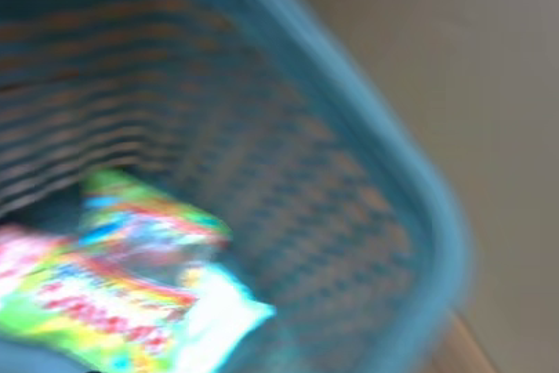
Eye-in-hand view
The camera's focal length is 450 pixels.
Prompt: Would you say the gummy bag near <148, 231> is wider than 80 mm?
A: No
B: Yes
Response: B

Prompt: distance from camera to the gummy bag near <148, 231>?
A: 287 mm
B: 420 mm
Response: B

